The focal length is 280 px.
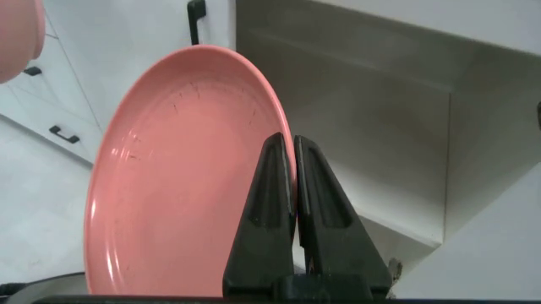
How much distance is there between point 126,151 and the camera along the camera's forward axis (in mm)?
206

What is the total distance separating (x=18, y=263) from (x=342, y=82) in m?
1.045

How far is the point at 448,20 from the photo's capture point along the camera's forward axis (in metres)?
0.233

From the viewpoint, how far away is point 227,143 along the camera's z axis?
6.53 inches

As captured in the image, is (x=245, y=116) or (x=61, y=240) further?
(x=61, y=240)

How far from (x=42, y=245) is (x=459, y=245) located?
1.033 meters

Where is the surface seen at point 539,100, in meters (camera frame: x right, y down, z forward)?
(0.299, -0.057, 0.304)

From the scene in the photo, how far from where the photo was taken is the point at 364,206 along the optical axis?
1.596 feet

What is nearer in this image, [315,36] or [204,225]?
[204,225]

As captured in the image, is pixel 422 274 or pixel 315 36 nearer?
pixel 422 274

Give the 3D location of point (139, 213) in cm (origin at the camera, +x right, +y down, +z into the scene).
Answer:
(-9.2, 4.3, 19.6)

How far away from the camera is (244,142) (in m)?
0.157

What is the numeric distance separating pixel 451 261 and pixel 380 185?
6.80 inches

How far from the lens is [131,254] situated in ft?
0.621

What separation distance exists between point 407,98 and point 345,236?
0.783 m

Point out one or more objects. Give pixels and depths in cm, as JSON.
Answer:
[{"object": "open cabinet", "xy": [363, 127], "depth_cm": 65.1}, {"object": "pink plate", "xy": [177, 176], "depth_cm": 18.6}]

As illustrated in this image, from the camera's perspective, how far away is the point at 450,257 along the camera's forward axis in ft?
1.269

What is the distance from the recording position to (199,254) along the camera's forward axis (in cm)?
16.3
